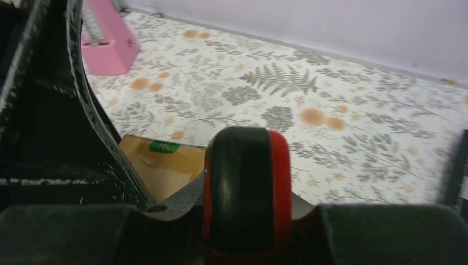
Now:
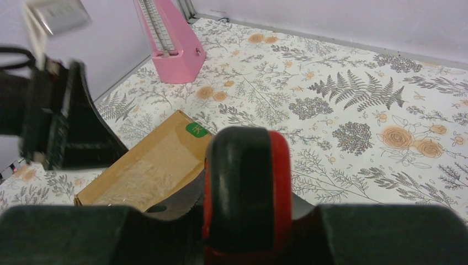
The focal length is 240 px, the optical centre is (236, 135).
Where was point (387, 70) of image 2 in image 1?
[303, 63]
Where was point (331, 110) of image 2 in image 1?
[259, 97]
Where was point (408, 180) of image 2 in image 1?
[321, 149]
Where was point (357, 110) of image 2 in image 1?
[281, 95]
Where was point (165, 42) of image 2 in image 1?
[93, 31]
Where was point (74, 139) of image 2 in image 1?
moved
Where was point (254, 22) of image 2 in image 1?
[188, 19]
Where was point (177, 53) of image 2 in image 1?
[107, 43]
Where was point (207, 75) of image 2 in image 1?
[141, 67]
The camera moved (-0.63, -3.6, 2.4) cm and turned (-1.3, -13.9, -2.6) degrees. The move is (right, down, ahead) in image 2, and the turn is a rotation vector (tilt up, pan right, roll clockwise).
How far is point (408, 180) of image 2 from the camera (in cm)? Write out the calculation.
In image 1: (321, 149)
Lens distortion: small
With the camera's turn undone = (321, 149) rotated by (1.3, 13.9, 2.6) degrees = (393, 151)
Disparity in y = 151 − 180 = -29 px
Pixels from centre = 151 − 135 = 16 px
Depth = (focal length × move down − pixels from centre × move ahead) / disparity = (240 × (-3.6) − 16 × 2.4) / (-29) = (-864 − 38.4) / (-29) = -902.4 / (-29) = 31.1 cm
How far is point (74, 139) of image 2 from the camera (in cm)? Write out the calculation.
In image 1: it moved, so can't triangulate
Depth by eye ≈ 21.5 cm
